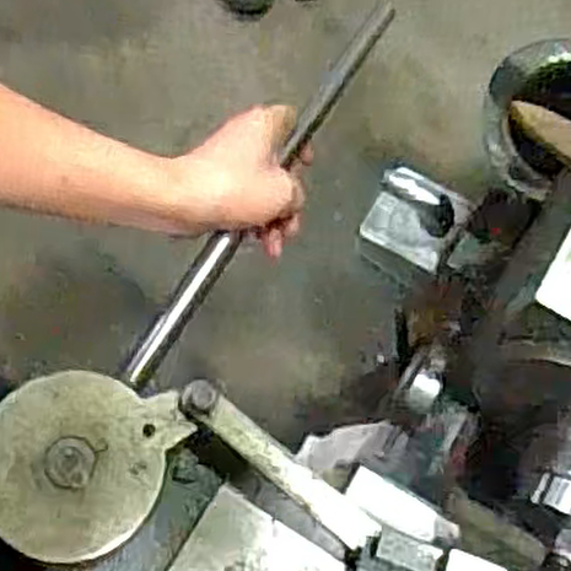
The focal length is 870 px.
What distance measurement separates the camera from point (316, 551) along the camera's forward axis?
46.1cm

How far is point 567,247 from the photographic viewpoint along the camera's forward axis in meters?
0.377

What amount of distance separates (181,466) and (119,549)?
0.059m

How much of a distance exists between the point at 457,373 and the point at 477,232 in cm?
24.8

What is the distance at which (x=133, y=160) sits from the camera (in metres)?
0.476

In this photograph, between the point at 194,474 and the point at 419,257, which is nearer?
the point at 194,474

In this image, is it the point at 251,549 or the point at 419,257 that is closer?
the point at 251,549

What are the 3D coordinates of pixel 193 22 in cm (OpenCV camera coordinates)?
(-18.2, -51.4, 169.1)

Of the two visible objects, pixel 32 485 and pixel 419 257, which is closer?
pixel 32 485

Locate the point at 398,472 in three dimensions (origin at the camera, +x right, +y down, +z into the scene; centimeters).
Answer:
(6.6, 11.1, 52.7)

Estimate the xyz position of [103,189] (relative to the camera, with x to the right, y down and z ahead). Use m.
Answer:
(-0.100, -0.052, 0.471)

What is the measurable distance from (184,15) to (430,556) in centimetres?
146.1

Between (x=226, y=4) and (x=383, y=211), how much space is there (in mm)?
1054

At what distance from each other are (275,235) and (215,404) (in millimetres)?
142

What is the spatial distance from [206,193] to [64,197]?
7.9cm

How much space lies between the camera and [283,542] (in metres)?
0.461

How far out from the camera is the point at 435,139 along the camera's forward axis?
4.830 ft

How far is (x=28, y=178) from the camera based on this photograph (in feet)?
1.499

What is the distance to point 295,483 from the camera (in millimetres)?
454

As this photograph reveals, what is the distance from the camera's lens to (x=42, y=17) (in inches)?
69.94

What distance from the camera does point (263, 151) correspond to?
1.698 ft
